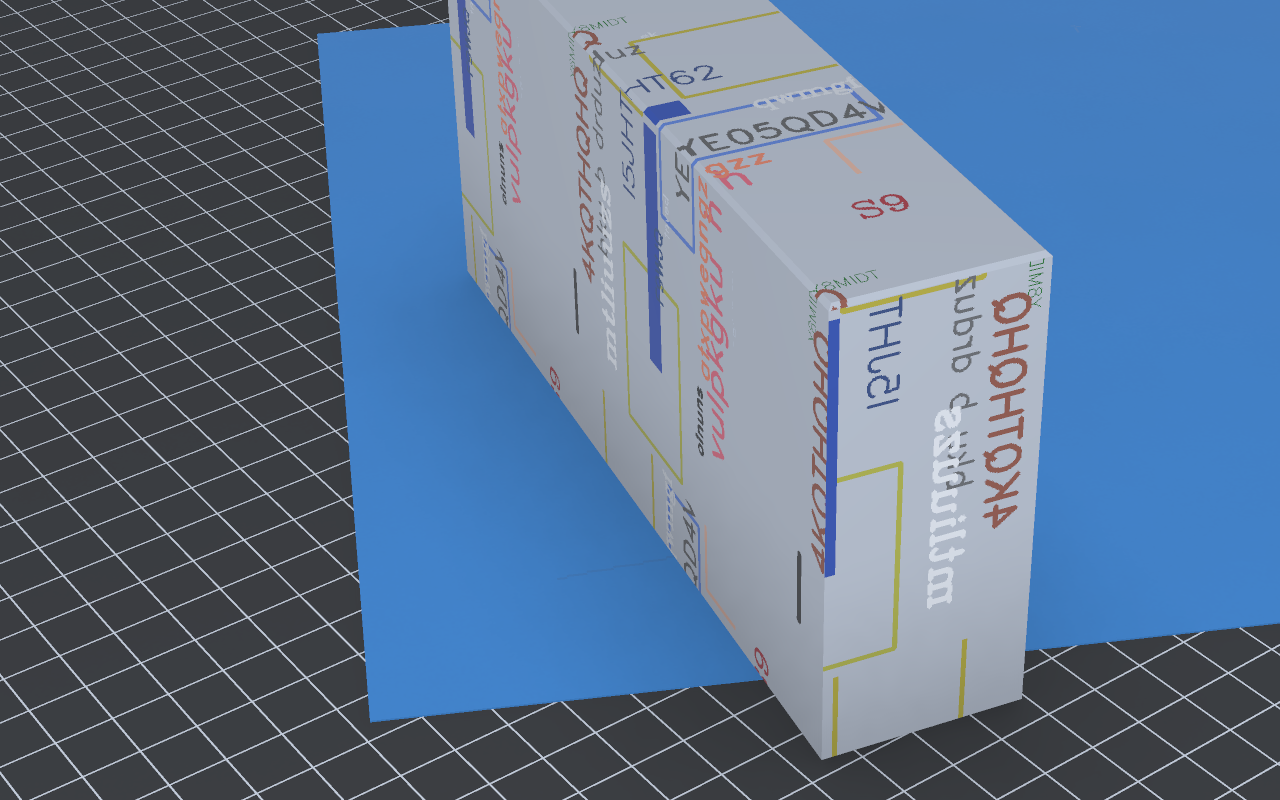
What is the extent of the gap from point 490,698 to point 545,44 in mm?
116

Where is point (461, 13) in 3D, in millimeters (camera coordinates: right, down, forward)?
(-34, -75, 503)

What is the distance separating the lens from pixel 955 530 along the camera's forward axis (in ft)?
1.309

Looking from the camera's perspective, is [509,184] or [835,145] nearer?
[835,145]

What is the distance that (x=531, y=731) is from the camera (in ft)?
1.387

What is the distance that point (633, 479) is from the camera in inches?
18.53

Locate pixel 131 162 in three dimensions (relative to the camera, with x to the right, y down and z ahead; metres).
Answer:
(-0.115, -0.054, 0.590)

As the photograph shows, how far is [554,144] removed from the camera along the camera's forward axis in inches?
18.41

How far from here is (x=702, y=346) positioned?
42.0cm

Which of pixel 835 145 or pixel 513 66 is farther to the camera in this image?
pixel 513 66

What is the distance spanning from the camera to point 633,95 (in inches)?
16.68

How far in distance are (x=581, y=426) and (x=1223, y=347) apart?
0.128 meters

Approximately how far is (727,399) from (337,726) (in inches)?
3.28

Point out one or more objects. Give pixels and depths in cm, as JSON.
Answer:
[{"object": "box", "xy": [771, 338], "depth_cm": 39.0}]

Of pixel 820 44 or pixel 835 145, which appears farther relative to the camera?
pixel 820 44

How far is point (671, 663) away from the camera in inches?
17.15

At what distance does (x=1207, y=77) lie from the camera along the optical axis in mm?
610

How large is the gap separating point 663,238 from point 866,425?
61mm
